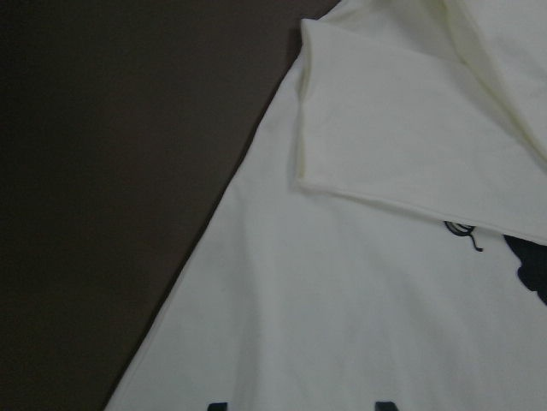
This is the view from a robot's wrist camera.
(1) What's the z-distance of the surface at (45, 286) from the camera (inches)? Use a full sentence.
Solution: Along the camera's viewing axis, the surface at (45, 286) is 8.4 inches out.
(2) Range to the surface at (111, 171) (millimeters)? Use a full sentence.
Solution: Along the camera's viewing axis, the surface at (111, 171) is 229 millimeters out.
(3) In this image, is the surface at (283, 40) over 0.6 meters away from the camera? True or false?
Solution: false
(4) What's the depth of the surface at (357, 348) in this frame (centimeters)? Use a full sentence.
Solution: The estimated depth of the surface at (357, 348) from the camera is 26.7 centimeters.
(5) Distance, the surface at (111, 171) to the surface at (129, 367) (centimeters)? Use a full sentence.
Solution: The direct distance between the surface at (111, 171) and the surface at (129, 367) works out to 11.1 centimeters.
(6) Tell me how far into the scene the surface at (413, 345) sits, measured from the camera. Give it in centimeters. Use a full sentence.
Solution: Relative to the camera, the surface at (413, 345) sits at a depth of 28.0 centimeters.
